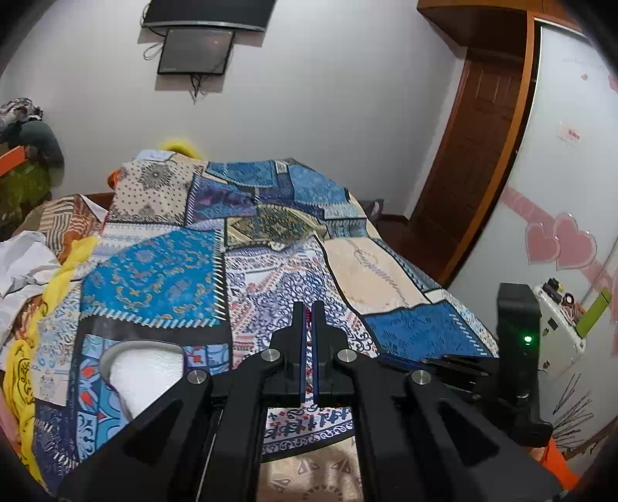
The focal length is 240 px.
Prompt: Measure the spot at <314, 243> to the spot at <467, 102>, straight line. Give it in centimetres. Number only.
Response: 215.2

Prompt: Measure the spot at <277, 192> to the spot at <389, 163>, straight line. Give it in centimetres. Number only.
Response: 147.8

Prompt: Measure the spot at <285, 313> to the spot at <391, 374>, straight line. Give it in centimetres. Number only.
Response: 19.5

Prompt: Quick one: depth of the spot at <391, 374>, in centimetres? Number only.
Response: 7.2

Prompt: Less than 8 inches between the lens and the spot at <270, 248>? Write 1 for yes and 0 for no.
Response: 0

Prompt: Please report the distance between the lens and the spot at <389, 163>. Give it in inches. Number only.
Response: 73.7

